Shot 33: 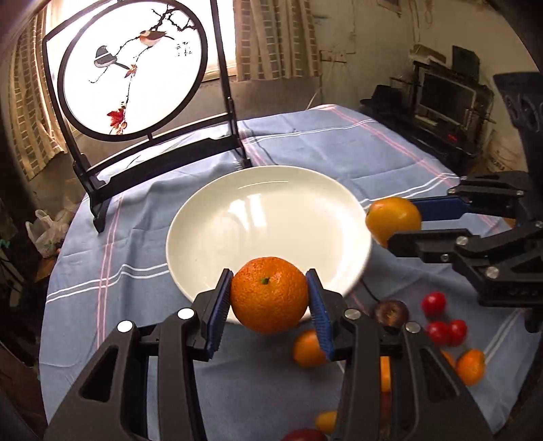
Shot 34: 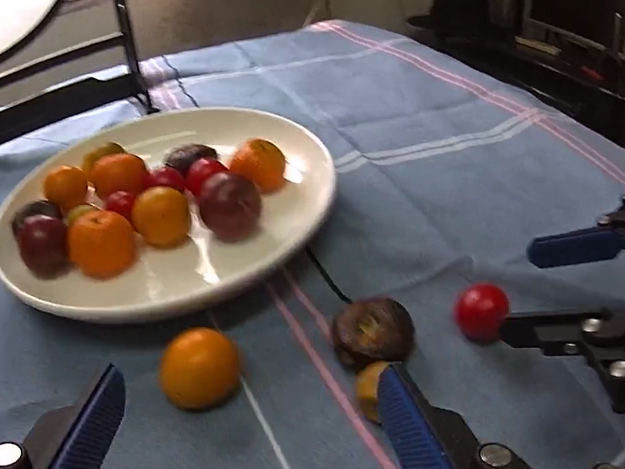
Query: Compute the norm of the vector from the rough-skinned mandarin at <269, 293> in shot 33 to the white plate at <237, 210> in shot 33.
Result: 0.227 m
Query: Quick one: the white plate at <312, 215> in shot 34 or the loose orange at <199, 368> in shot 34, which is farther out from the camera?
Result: The white plate
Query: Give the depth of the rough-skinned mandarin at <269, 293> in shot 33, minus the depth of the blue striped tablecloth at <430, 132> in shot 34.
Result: -0.286 m
